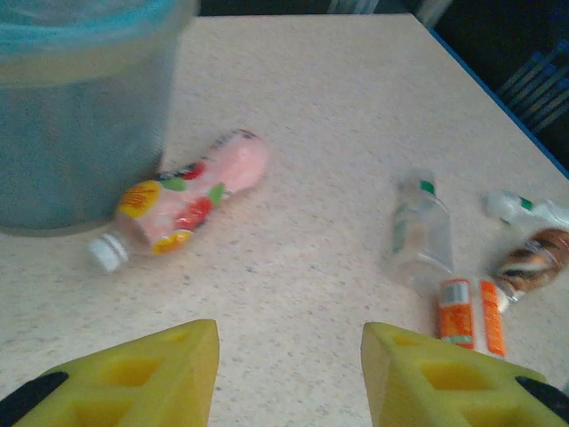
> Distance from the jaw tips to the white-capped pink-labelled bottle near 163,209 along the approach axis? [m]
~0.198 metres
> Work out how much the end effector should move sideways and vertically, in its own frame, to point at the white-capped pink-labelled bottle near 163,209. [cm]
11.0 centimetres to the left and 6.0 centimetres down
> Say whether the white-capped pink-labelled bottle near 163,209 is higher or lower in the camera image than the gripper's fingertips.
higher
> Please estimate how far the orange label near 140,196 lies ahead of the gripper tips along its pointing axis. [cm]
~20.2 centimetres
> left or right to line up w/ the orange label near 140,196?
left
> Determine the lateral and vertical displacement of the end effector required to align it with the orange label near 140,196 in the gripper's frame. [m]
0.129 metres to the left and 0.050 metres down
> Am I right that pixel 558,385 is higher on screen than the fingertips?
no
